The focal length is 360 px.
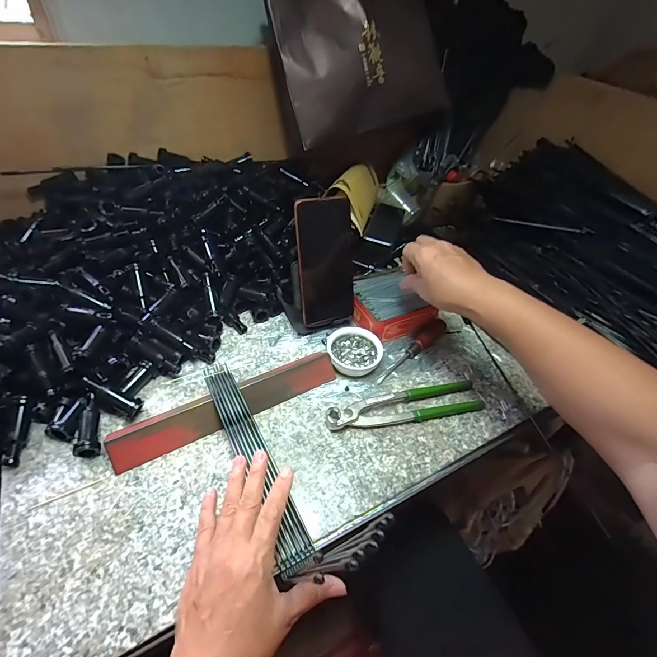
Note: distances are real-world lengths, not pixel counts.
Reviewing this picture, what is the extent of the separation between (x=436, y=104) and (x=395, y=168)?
0.14 metres

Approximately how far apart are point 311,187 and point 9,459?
58.1cm

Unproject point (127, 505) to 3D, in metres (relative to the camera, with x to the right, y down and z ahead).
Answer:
(-0.193, 0.170, 0.350)

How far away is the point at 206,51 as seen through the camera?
0.55 meters

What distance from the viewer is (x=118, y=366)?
420mm

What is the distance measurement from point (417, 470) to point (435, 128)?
0.64 meters

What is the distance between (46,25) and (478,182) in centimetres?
76.0

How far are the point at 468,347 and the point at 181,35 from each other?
69.6 centimetres

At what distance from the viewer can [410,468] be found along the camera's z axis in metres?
0.40

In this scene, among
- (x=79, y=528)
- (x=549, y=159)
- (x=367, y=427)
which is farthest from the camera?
(x=549, y=159)

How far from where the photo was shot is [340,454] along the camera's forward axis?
40.6cm

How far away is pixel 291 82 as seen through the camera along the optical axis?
549 mm

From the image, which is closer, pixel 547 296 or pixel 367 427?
pixel 367 427

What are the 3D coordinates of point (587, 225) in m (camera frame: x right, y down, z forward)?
(0.418, -0.166, 0.588)

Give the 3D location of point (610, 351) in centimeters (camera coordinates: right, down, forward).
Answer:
(25.0, 2.0, 32.4)

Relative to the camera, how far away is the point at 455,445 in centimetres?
42.9

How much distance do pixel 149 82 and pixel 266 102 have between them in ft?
0.60

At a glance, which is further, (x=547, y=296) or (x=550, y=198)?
(x=550, y=198)

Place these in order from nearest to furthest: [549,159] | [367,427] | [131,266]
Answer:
1. [367,427]
2. [131,266]
3. [549,159]

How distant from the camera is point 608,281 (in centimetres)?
53.6

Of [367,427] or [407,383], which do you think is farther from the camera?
[407,383]

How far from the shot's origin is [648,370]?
1.019 feet

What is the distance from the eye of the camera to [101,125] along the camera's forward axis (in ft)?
1.81
